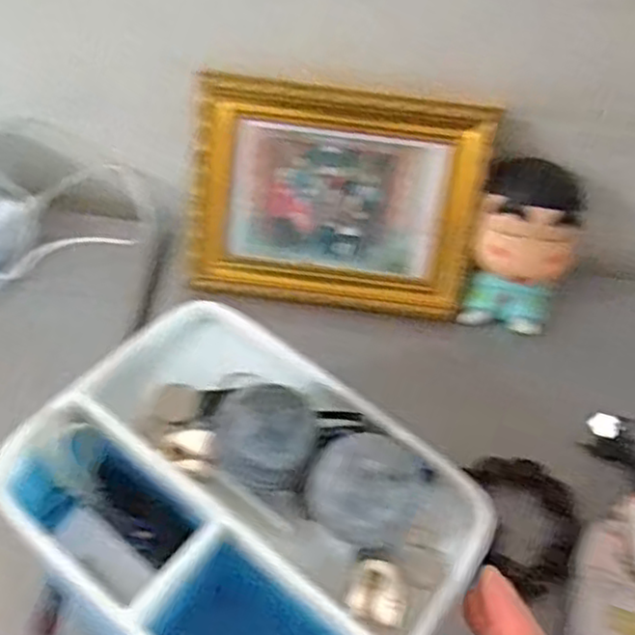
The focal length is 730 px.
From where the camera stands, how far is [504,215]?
49.8 centimetres

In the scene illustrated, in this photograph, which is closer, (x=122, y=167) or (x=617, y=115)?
(x=617, y=115)

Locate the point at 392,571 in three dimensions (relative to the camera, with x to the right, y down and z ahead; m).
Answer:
(0.034, 0.116, 0.334)

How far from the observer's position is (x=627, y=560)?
0.433 m

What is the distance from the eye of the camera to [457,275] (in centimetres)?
53.4

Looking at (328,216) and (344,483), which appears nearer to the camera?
(344,483)

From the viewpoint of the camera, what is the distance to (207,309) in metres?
0.410

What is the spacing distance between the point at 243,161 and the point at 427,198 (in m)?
0.134

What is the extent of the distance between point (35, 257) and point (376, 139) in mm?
265

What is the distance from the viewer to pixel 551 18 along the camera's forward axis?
1.550 feet

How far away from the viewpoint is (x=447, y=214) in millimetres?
520

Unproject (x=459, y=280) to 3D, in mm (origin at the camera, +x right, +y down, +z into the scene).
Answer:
(104, -27, 536)

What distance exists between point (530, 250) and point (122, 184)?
316mm

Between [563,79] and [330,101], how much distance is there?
155 millimetres

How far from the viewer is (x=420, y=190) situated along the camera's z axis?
518 mm

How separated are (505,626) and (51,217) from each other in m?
0.432

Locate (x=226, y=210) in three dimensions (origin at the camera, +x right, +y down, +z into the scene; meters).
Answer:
(-0.066, -0.078, 0.526)

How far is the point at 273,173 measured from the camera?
51.8 centimetres

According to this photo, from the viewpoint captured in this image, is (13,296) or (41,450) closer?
(41,450)

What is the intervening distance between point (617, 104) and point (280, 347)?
0.277 meters

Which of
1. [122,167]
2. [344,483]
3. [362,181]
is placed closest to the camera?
[344,483]

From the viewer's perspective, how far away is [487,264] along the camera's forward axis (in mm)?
519

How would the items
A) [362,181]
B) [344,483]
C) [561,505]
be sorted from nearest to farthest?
[344,483], [561,505], [362,181]
